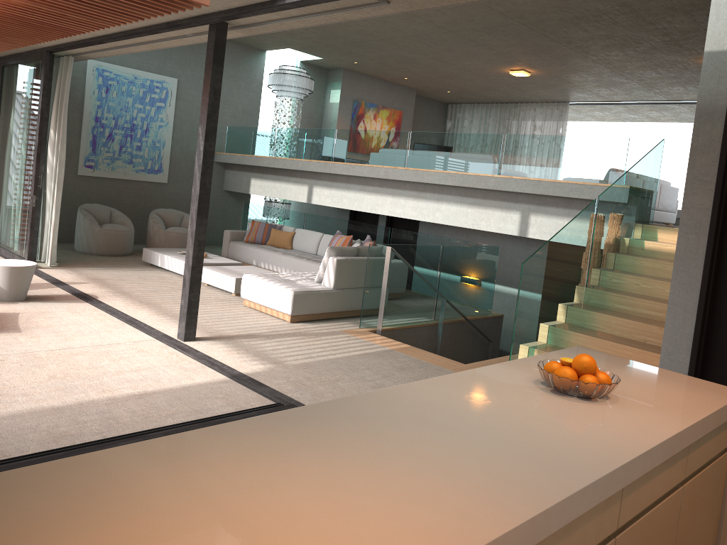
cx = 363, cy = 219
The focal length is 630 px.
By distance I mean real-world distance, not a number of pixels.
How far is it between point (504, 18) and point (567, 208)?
3139mm

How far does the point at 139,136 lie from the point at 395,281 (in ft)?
22.1

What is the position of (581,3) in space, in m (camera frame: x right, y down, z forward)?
(2.83, -2.81, 8.13)

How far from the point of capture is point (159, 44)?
7.14 m

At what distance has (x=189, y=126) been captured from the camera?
12585mm

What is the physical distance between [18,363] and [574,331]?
466 cm

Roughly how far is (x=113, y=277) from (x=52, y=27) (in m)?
3.71

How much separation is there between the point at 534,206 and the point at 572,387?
19.8ft

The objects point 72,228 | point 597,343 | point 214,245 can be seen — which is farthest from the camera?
point 214,245

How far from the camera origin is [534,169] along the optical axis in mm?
8107

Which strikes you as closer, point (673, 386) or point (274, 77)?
point (673, 386)

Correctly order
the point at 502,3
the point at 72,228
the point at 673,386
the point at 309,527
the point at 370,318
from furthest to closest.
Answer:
the point at 72,228
the point at 502,3
the point at 370,318
the point at 673,386
the point at 309,527

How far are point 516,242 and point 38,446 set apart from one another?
8.06m

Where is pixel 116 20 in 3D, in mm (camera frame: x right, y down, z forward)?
(-2100, -1695, 5324)

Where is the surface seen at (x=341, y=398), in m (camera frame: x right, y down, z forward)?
(-0.07, 0.60, 2.10)

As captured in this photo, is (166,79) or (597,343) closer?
(597,343)

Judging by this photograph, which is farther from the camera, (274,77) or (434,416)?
(274,77)

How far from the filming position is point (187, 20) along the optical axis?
5686 millimetres

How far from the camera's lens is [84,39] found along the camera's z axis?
737 cm

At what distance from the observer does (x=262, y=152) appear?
12.3 meters

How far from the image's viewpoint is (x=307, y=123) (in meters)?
14.7

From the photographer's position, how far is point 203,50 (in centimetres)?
1260

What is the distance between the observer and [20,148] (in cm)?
884
